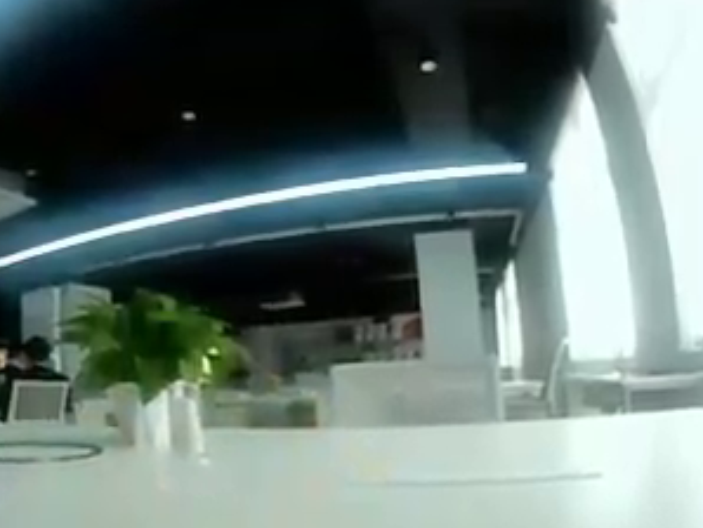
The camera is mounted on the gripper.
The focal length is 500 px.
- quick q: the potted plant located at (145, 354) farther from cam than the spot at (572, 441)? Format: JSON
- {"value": true}
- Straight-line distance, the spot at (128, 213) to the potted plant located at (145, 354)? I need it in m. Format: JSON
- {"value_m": 3.465}
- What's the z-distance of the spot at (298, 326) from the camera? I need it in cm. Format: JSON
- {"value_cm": 490.5}
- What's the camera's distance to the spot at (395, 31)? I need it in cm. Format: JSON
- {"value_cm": 258.8}
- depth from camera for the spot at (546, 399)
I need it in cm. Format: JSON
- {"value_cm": 250.3}
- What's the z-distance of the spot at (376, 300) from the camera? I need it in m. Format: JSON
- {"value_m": 5.014}
